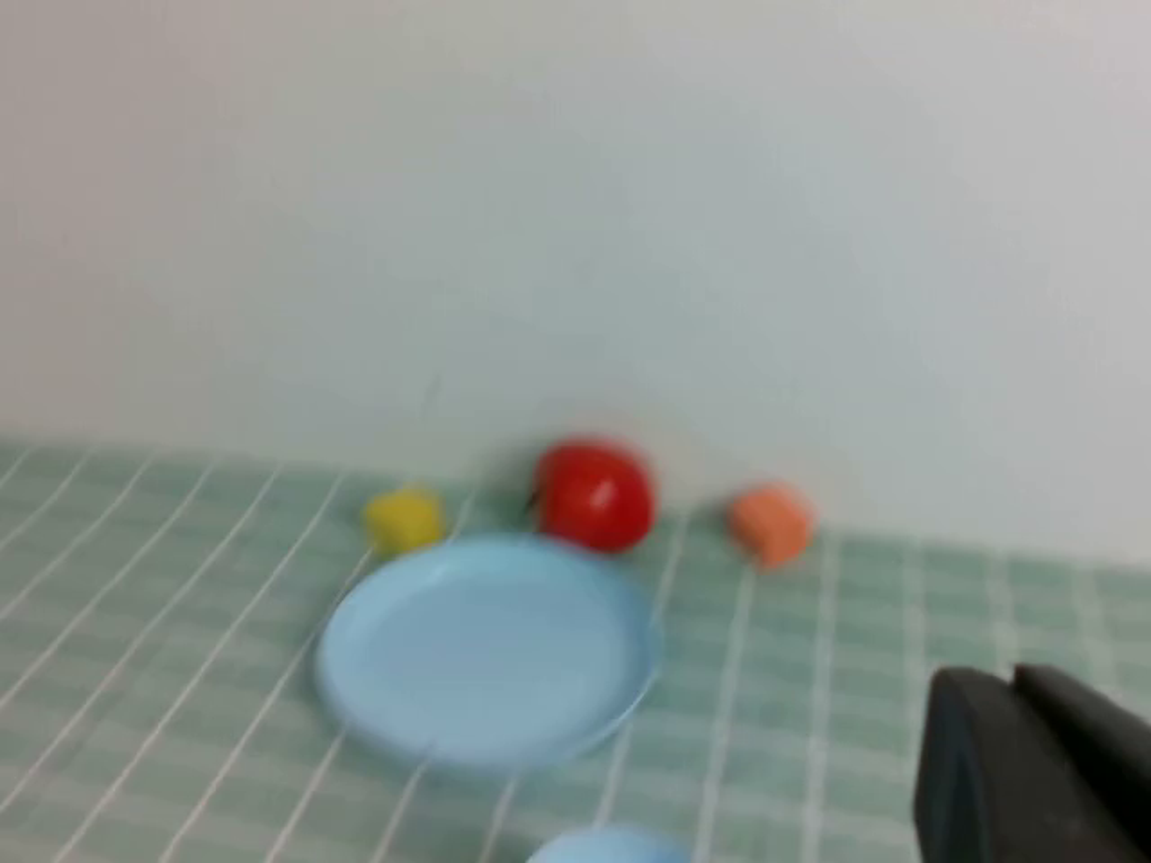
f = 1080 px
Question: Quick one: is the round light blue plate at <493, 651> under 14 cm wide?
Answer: no

